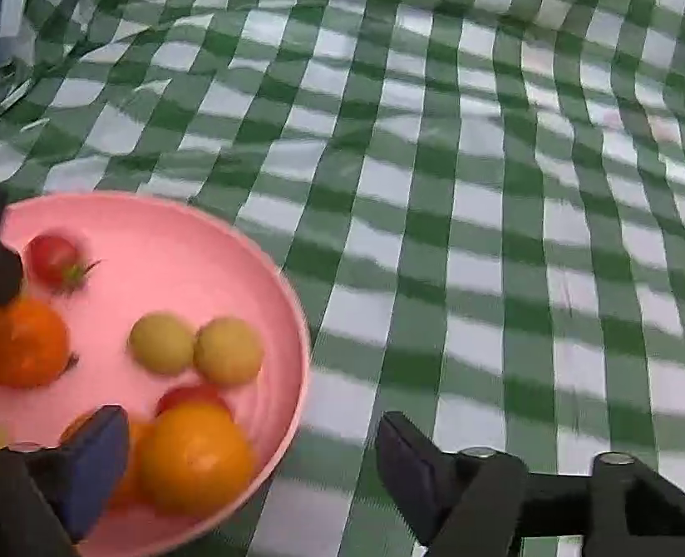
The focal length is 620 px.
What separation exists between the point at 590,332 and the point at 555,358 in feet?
0.11

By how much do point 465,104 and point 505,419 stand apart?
0.28 metres

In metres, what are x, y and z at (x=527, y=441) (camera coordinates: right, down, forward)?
(0.088, 0.075, 0.277)

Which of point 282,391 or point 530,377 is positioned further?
point 530,377

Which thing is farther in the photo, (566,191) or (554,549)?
(566,191)

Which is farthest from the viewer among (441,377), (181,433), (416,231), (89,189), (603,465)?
(416,231)

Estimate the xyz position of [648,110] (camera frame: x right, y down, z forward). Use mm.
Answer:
(298, -158, 532)

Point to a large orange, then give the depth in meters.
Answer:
(195, 454), 0.198 meters

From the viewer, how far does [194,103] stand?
42.6 centimetres

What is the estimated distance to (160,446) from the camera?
20.0cm

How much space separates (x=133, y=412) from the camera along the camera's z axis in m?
0.25

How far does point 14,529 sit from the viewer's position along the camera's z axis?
2.57 inches

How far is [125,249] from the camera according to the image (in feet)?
1.01

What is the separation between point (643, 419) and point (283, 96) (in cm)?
33.0

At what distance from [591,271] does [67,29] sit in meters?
0.44

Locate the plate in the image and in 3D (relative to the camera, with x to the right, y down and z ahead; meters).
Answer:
[245, 260], at (-0.047, -0.009, 0.300)

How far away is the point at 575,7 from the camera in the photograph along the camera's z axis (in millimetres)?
527

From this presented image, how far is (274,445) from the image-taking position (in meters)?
0.23

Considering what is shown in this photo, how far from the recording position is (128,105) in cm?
40.6
